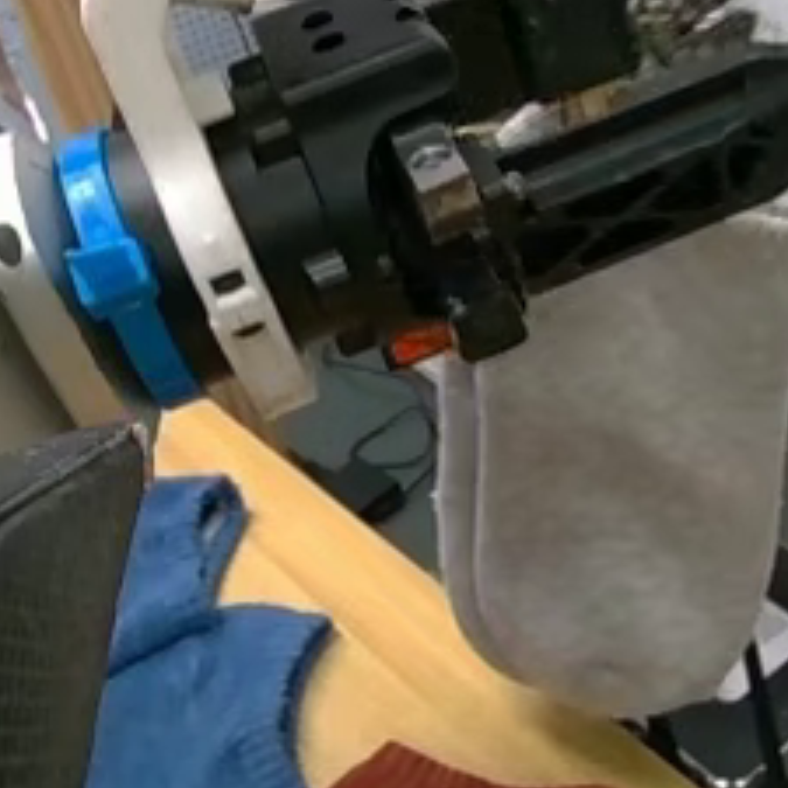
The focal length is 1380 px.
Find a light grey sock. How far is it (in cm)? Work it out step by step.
Pixel: (614, 453)
Opposite edges: (442, 412), (783, 473)
Span in the image = √((783 − 442)² + (473 − 412)²) = 346 px
Real span ≈ 8.7 cm
Distance from the camera = focal length × real span ÷ span in the image = 1380 × 8.7 ÷ 346 = 34.7 cm
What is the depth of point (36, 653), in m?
0.082
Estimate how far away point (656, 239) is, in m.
0.238
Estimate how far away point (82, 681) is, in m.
0.090
